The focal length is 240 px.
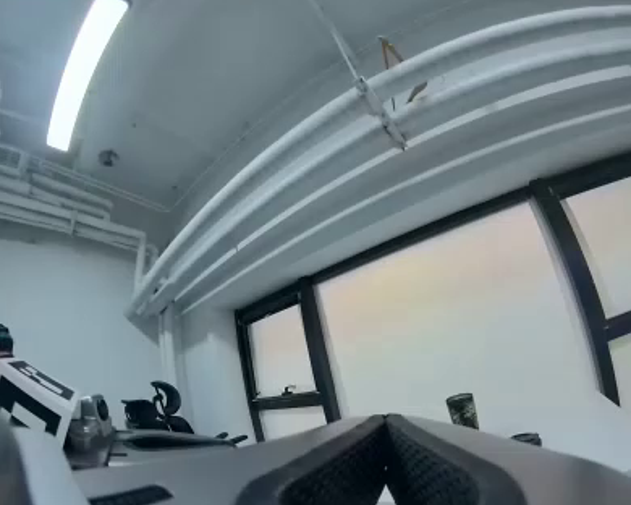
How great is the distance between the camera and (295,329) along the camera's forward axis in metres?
2.10

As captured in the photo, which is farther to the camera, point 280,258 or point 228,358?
point 228,358

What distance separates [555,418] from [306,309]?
6.126ft

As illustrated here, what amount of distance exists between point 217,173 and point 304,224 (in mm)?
1496

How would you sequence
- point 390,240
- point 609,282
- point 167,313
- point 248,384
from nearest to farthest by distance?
point 609,282 → point 390,240 → point 248,384 → point 167,313

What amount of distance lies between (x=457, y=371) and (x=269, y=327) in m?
1.74

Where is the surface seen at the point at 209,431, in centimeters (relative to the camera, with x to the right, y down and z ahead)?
(-121.4, 176.2, 214.7)

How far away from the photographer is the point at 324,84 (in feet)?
6.52

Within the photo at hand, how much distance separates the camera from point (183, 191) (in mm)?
3173

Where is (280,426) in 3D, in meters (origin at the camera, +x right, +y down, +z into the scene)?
(-0.404, 1.562, 1.951)

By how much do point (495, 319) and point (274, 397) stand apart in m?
1.97

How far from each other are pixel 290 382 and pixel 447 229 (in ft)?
5.93

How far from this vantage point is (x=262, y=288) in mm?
2233

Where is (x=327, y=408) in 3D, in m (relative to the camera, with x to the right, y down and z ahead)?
(0.039, 1.142, 1.592)

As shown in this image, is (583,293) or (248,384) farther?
(248,384)

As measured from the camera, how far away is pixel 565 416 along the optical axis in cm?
65.0

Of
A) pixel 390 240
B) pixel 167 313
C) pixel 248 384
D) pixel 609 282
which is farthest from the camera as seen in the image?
pixel 167 313

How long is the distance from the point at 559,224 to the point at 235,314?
2.90 metres

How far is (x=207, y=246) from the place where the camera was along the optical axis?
1.88 m

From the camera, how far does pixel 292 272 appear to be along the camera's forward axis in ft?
6.39

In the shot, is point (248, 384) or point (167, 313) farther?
point (167, 313)

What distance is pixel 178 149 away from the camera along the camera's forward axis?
2.63 meters

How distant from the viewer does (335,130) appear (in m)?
1.06
